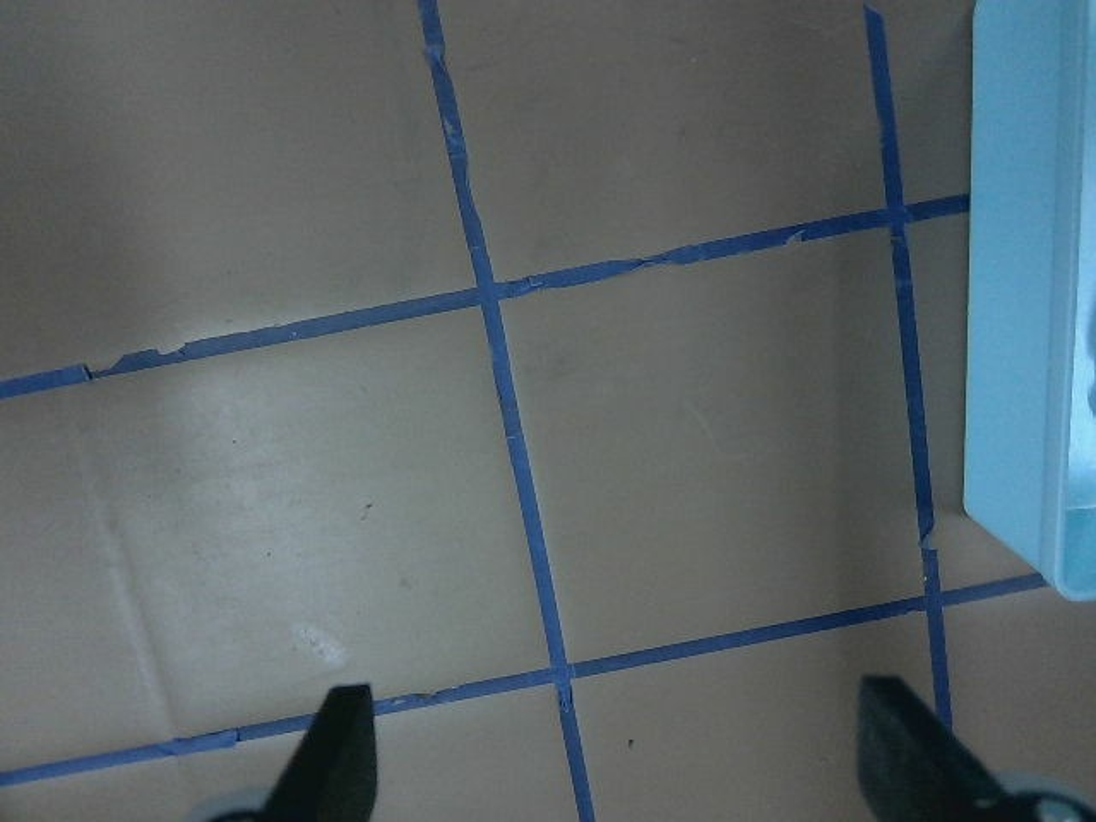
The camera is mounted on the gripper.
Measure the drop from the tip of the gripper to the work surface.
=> 31.3 cm
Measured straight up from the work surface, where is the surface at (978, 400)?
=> 1.5 cm
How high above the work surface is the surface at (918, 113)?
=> 0.0 cm
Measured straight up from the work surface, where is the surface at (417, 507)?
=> 0.0 cm
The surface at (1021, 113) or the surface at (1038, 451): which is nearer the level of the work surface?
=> The surface at (1021, 113)
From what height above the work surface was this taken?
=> 45.9 cm
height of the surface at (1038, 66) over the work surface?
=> 6.6 cm
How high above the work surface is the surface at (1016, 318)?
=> 5.1 cm
